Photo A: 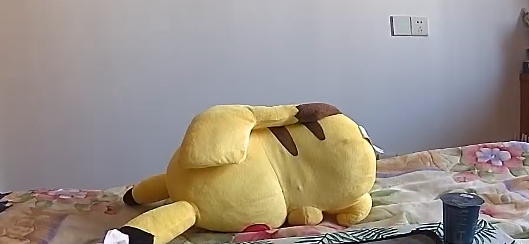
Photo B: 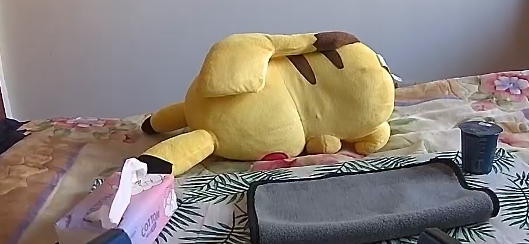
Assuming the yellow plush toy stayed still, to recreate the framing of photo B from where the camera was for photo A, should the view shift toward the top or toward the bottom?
toward the bottom
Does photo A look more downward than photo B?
no
